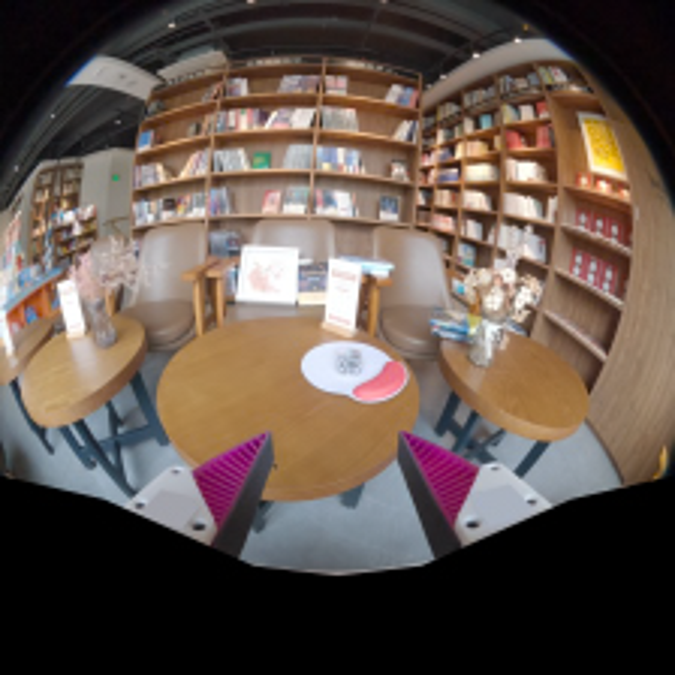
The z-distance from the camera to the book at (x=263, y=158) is 1865 mm.
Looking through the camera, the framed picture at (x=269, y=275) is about 1257 mm away.
